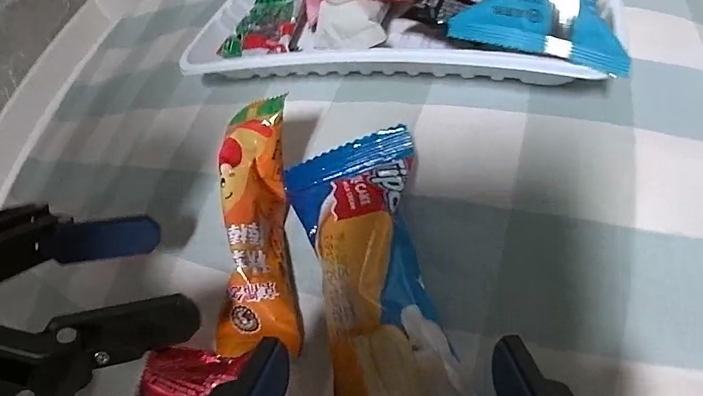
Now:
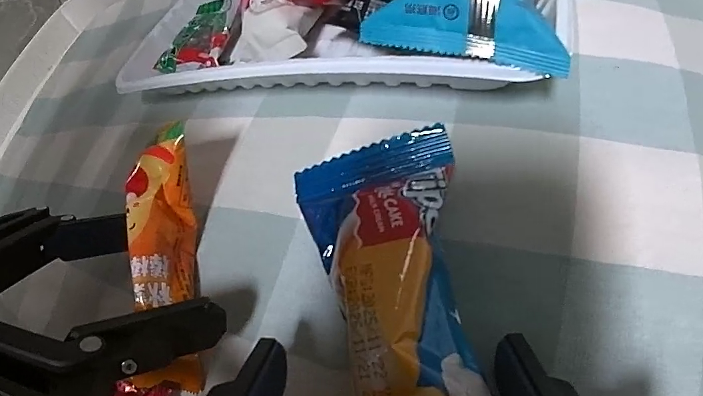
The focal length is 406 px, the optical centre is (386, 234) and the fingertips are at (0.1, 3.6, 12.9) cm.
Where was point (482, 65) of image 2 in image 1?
[556, 62]
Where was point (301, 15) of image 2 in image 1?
[378, 8]
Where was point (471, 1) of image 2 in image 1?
[551, 8]
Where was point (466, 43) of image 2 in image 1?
[544, 43]
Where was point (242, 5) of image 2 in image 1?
out of view
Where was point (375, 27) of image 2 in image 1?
[463, 24]
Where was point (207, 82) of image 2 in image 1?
[280, 66]
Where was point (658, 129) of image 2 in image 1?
[697, 124]
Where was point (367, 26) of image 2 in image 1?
[455, 23]
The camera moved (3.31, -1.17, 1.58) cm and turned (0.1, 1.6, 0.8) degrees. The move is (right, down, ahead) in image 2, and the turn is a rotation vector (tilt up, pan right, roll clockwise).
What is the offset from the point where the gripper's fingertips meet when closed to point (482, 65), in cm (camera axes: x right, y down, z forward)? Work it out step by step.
Match in image 1: (556, 62)
Lens distortion: too large to triangulate
Depth ≈ 13.8 cm
Right of the camera ≈ 3.6 cm
Down from the camera ≈ -6.3 cm
From the fingertips = (right, down, depth) - fingertips = (3.6, -6.3, 13.8) - (0.1, 3.6, 12.9) = (3.5, -9.9, 0.9) cm
Is that point where the fingertips would close? no
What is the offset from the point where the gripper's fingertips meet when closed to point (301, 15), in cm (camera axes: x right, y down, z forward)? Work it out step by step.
Match in image 1: (378, 8)
Lens distortion: too large to triangulate
Depth ≈ 18.9 cm
Right of the camera ≈ -4.5 cm
Down from the camera ≈ -11.6 cm
From the fingertips = (right, down, depth) - fingertips = (-4.5, -11.6, 18.9) - (0.1, 3.6, 12.9) = (-4.6, -15.2, 6.0) cm
Is that point where the fingertips would close? no
